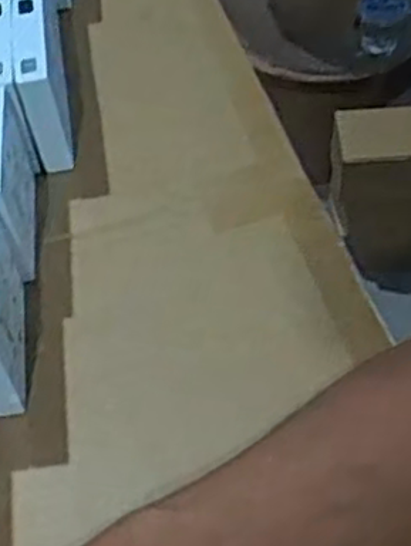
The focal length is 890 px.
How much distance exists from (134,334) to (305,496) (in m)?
0.165

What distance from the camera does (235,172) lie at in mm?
583

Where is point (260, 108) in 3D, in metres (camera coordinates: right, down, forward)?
(0.039, -0.113, 0.611)

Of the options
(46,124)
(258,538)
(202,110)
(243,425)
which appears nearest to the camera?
(258,538)

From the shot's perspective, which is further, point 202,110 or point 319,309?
point 202,110

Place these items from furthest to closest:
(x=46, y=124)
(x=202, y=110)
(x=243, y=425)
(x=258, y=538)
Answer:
1. (x=202, y=110)
2. (x=46, y=124)
3. (x=243, y=425)
4. (x=258, y=538)

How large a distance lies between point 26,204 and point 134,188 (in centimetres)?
7.1

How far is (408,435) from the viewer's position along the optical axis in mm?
395

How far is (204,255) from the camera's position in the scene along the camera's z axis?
54.2cm

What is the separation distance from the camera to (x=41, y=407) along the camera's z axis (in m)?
0.494

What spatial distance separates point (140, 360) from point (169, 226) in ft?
0.297

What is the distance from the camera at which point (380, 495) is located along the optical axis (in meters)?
0.390

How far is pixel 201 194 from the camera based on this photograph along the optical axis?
0.570 metres

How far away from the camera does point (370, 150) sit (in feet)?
3.885

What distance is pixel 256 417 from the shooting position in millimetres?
496

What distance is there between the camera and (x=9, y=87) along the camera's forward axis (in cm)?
52.4

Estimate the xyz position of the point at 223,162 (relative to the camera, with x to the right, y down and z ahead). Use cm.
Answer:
(1.2, -7.3, 58.7)

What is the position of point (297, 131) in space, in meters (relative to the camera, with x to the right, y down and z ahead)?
(0.143, -0.220, 1.380)

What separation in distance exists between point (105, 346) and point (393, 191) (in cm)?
79.2

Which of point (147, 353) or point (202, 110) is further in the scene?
point (202, 110)

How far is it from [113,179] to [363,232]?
2.461ft

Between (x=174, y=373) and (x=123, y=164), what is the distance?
15.2 centimetres

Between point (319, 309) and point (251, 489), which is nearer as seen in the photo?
point (251, 489)
